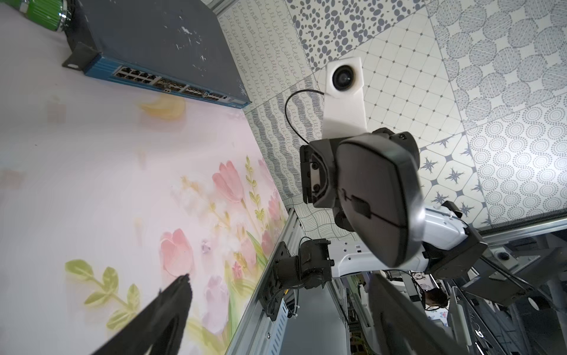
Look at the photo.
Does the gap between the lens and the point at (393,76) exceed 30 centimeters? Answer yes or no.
Yes.
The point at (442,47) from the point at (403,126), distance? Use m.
~0.222 meters.
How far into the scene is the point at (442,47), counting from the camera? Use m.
~0.573 meters.
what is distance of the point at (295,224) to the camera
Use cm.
~77.3 centimeters.
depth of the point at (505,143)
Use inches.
~23.1 inches.
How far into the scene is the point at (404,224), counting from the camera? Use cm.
~7.7 centimeters.
